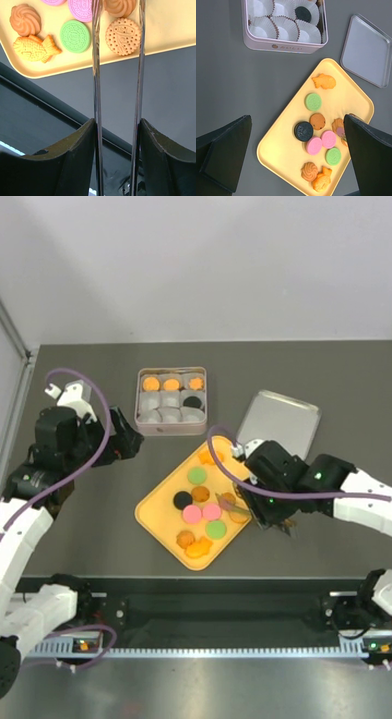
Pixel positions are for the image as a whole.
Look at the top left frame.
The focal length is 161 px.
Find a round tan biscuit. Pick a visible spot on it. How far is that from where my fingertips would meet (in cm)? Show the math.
Where the fingertips would meet: pixel (117, 121), depth ≈ 14.9 cm
Round tan biscuit: pixel (123, 36), depth ≈ 21.3 cm
Ahead = object depth - fingertip depth = 21.3 - 14.9 = 6.4 cm
Right of the fingertips ≈ 0.6 cm
Down from the fingertips ≈ -10.5 cm
Distance = √(ahead² + right² + down²) = √(6.4² + 0.6² + (-10.5)²) = 12.3 cm
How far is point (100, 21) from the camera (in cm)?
21.8
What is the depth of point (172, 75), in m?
0.243
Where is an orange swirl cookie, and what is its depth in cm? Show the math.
Pixel: (119, 6)
Edge pixels: (104, 8), (134, 8)
Apparent span = 134 - 104 = 30 px
Physical span ≈ 3.9 cm
Depth = focal length · physical span / apparent span = 161 · 3.9 / 30 = 20.9 cm
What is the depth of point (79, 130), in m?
0.108
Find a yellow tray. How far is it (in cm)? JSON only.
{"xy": [183, 24], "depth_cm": 21.2}
